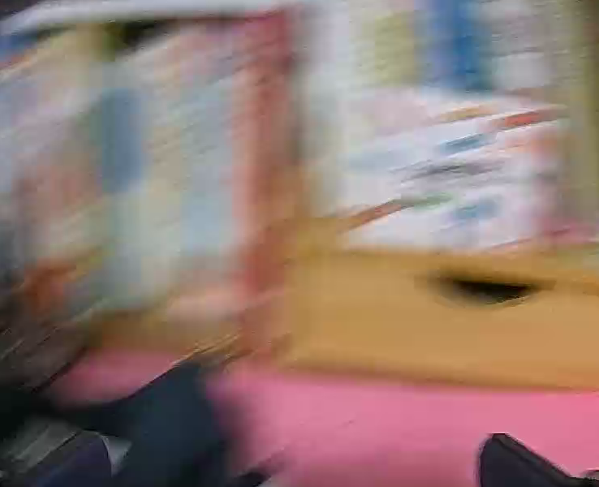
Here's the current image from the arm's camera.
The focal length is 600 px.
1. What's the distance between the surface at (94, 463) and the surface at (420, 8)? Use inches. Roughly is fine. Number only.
14
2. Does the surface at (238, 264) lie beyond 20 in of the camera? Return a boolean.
False
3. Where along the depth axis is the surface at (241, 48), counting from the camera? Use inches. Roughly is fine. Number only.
14
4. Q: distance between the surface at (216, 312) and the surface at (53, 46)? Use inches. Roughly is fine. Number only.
8
